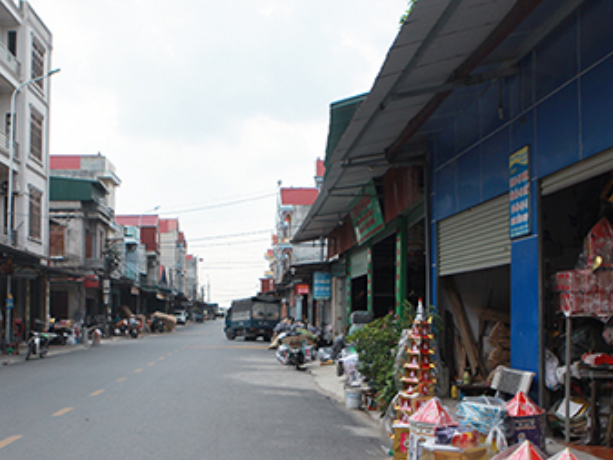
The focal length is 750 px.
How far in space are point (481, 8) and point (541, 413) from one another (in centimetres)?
412

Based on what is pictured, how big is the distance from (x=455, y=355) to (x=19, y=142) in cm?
2623

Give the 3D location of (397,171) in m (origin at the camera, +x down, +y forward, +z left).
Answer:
(-1.18, 15.78, -1.87)

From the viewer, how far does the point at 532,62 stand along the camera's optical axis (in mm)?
9839

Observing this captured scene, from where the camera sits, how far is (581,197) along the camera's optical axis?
10.8m

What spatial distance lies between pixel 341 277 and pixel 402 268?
17.1 meters

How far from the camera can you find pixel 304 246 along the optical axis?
43411 mm

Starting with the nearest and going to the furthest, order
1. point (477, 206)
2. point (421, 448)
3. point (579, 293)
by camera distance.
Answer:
point (421, 448), point (579, 293), point (477, 206)

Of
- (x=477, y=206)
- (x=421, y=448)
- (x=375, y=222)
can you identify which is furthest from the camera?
(x=375, y=222)

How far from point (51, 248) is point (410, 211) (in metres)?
35.0

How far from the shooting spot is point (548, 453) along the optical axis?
27.7 feet

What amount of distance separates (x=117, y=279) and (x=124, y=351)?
24.7m

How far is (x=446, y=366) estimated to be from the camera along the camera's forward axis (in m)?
14.2

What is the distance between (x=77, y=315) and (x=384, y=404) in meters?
34.4

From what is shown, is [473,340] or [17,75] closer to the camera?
[473,340]

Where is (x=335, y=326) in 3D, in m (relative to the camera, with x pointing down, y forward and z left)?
(4.61, 35.38, -1.36)

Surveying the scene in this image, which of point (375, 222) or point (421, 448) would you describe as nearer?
point (421, 448)

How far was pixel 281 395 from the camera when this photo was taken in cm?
1463

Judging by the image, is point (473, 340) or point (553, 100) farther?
point (473, 340)

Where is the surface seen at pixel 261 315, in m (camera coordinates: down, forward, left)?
(5.06, 43.64, 2.69)

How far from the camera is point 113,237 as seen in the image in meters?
60.4

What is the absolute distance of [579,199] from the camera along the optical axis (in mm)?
10872

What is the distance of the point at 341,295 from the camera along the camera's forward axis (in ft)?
115
